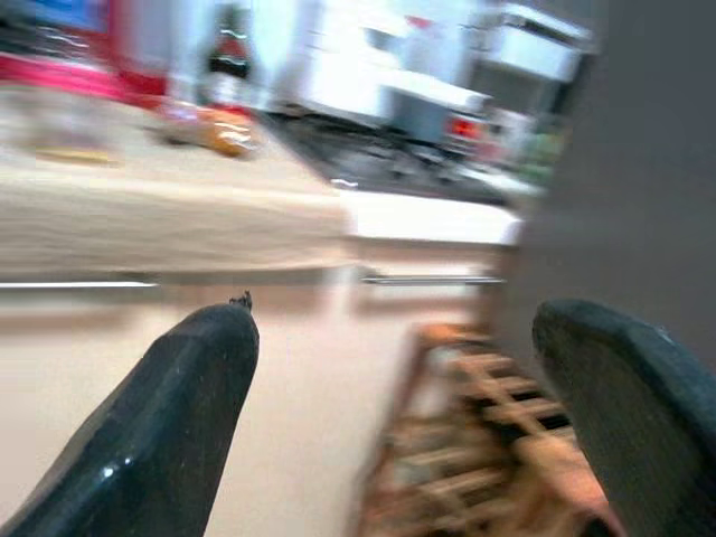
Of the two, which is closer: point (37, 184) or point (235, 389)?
point (235, 389)

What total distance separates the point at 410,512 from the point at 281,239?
54.7cm

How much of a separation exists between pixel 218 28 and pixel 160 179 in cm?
57.0

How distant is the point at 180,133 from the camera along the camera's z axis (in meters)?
0.488

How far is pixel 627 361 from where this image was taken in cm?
7.0

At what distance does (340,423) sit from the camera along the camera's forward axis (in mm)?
653

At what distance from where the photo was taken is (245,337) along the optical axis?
9.3 centimetres

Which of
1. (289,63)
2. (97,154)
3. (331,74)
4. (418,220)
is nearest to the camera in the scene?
(97,154)

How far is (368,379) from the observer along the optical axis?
0.627 metres

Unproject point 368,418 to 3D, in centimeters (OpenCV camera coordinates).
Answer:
(0.5, 22.4, 67.8)

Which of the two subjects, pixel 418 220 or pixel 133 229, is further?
pixel 418 220

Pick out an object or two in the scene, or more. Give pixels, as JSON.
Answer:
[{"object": "hob", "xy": [392, 168]}]

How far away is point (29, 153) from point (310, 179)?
0.256 m

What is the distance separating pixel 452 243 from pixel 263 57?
0.583m

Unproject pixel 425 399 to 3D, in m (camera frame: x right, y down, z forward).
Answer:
(0.090, 0.194, 0.673)

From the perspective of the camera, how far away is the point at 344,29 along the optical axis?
28.20 inches

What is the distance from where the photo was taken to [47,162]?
0.357 meters

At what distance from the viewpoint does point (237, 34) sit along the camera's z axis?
761 millimetres
